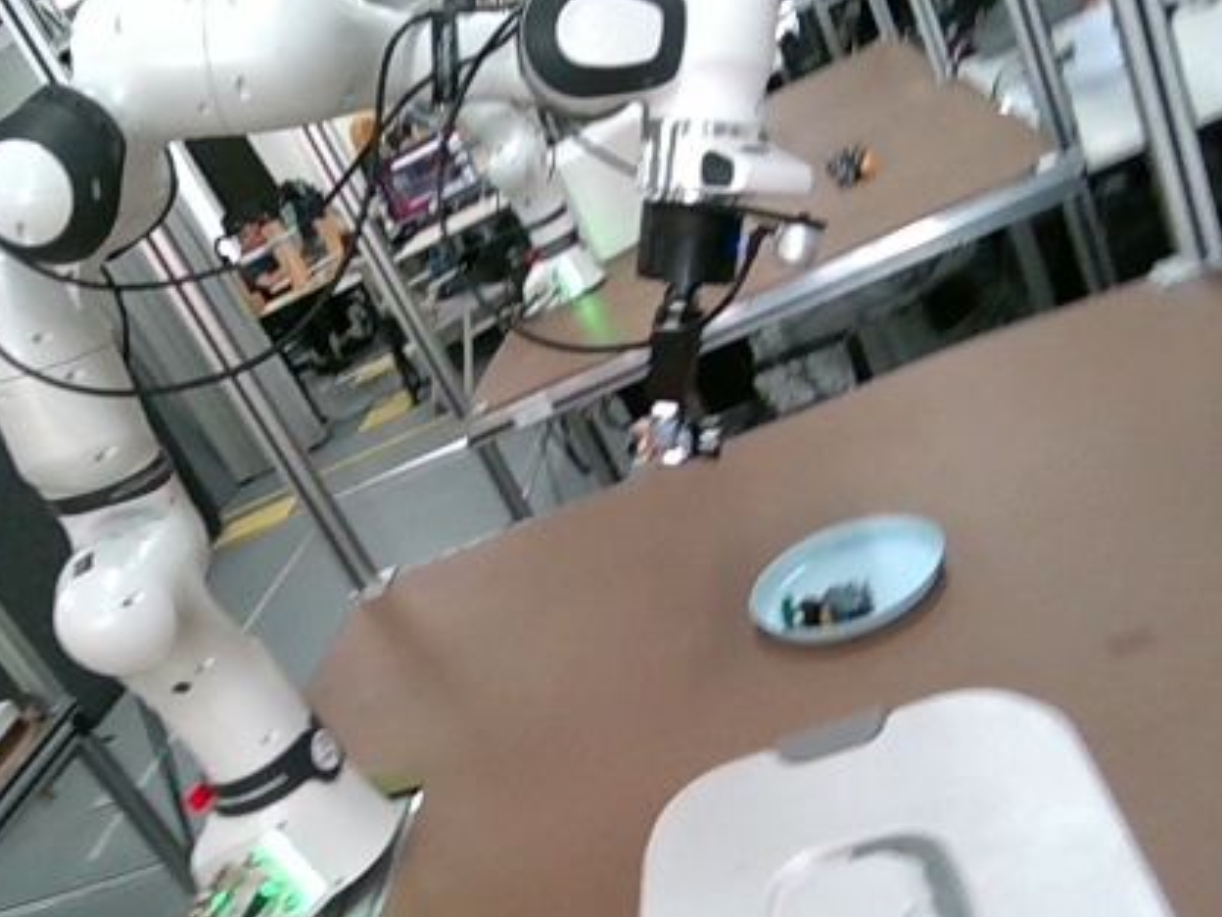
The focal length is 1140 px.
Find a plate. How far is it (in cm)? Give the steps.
Pixel: (882, 551)
Edges: (749, 613), (944, 548)
Size in pixels = sqrt((944 - 749)**2 + (613 - 548)**2) = 206 px
True size ~ 18.5 cm
Distance = focal length * true size / size in pixels = 1140 * 18.5 / 206 = 102.4 cm
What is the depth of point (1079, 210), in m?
1.932
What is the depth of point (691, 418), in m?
0.867
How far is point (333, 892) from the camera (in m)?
1.034
